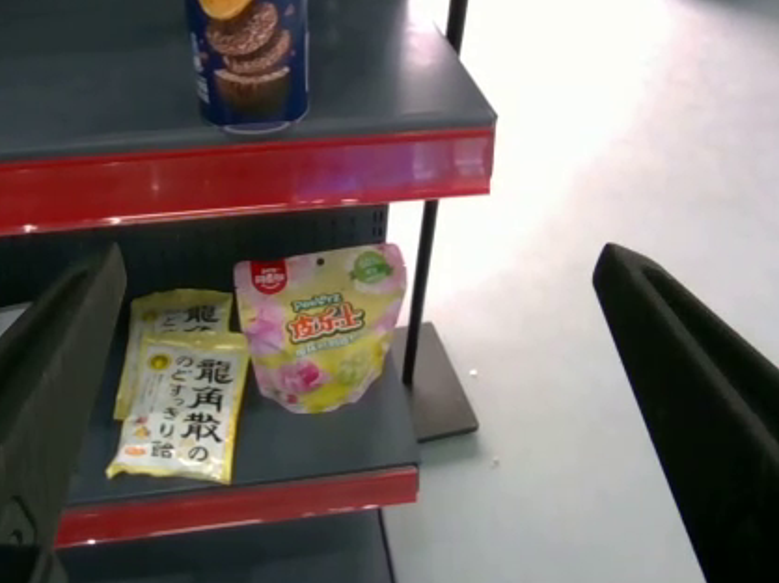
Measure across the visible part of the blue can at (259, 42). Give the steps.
Actual span ~ 6.2 cm
Edge pixels: (192, 42), (308, 42)
Span in the image = 308 - 192 = 116 px
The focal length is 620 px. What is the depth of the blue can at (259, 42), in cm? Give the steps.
Distance = focal length * actual span / span in the image = 620 * 6.2 / 116 = 33.1 cm
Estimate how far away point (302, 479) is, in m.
0.67
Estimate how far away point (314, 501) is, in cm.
67.6
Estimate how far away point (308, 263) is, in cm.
60.8
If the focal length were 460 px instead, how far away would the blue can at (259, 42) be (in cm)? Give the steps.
Distance = focal length * actual span / span in the image = 460 * 6.2 / 116 = 24.6 cm
